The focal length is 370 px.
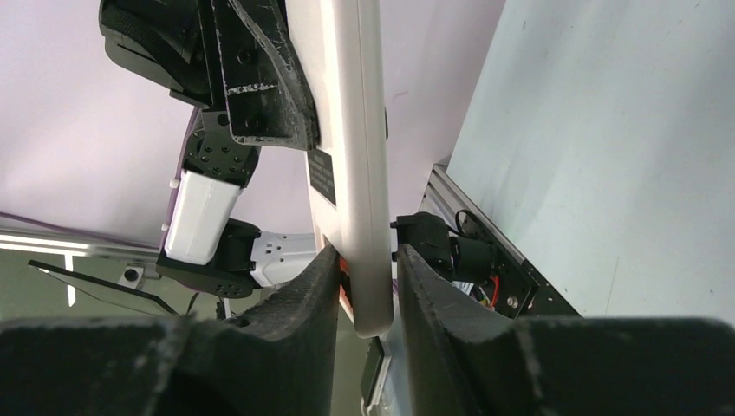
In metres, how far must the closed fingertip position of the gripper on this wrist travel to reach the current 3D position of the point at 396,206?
0.691

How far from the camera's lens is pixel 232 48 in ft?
0.557

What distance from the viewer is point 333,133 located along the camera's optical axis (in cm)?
10.8

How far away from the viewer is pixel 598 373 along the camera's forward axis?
0.031 meters

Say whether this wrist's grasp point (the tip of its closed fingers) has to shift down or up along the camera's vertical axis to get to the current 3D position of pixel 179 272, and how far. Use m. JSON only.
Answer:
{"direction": "down", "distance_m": 0.057}

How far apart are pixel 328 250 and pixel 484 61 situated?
0.697 meters

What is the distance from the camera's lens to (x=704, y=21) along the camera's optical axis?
30.5 cm

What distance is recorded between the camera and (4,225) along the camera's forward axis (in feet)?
2.365

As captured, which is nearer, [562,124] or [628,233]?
[628,233]

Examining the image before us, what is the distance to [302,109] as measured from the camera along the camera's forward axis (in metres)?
0.120

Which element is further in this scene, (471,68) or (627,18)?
(471,68)

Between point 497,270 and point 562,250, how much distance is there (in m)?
0.108

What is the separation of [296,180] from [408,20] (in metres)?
0.369

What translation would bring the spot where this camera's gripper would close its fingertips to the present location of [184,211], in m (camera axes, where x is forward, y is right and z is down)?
(0.216, -0.183, -0.016)

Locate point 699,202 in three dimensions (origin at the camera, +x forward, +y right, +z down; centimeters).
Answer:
(28.6, 25.5, -0.6)

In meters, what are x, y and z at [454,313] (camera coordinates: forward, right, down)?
(0.081, 0.018, 0.022)

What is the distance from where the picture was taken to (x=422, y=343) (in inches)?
3.05

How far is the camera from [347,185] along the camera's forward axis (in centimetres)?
11.0

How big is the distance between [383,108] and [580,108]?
40.3 cm

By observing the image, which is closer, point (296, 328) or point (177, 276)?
point (296, 328)

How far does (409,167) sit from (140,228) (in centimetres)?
57.3

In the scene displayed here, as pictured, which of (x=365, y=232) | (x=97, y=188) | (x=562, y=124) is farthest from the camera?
(x=97, y=188)

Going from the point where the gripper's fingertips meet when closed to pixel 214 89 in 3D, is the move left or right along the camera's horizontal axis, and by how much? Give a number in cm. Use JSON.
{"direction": "left", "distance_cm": 7.9}

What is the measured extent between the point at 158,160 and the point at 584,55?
28.03 inches

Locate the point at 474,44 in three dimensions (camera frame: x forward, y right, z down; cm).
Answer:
(69.7, 19.6, -31.0)

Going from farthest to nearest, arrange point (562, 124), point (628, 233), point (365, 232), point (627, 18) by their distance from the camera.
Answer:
point (562, 124) > point (627, 18) > point (628, 233) > point (365, 232)

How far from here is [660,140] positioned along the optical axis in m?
0.325
